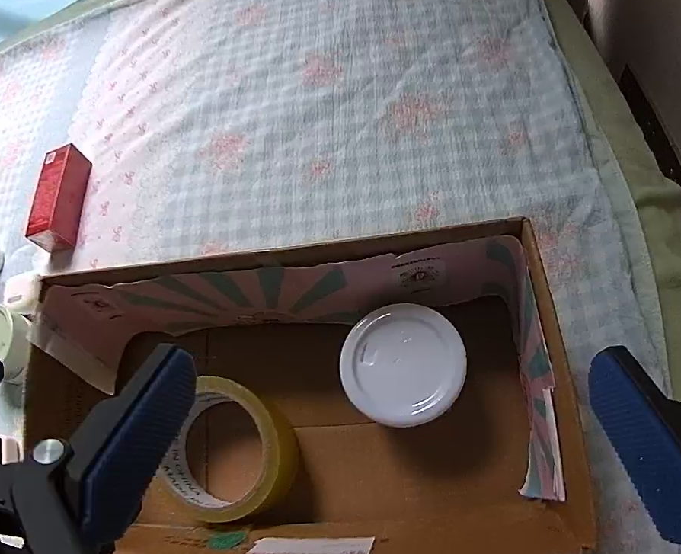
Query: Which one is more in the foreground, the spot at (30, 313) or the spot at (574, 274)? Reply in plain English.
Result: Between the spot at (30, 313) and the spot at (574, 274), the one more in the foreground is the spot at (574, 274).
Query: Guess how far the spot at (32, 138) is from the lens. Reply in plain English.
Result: The image puts the spot at (32, 138) at a depth of 50 cm.
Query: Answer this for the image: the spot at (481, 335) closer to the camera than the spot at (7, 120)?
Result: yes
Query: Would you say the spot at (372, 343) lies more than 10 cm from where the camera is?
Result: yes
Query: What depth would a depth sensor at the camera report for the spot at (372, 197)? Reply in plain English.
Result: Relative to the camera, the spot at (372, 197) sits at a depth of 36 cm.
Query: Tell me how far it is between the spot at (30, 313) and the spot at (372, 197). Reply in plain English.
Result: Measured point to point, the spot at (30, 313) and the spot at (372, 197) are 35 cm apart.
